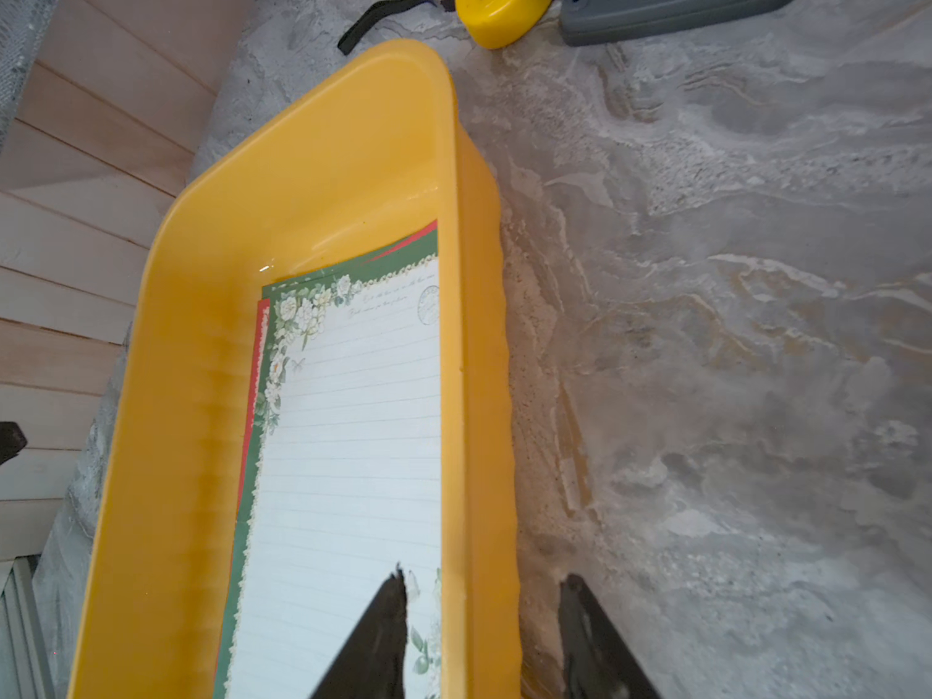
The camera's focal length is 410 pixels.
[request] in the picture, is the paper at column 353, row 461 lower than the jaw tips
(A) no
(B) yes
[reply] A
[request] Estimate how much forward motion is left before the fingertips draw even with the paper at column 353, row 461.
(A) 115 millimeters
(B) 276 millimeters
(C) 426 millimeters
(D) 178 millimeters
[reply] A
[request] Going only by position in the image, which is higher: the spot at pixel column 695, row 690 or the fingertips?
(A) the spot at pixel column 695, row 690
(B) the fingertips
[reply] B
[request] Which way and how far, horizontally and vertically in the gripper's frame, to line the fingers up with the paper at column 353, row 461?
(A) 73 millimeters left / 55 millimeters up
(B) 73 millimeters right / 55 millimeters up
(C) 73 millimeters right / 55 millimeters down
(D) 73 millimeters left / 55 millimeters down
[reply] D
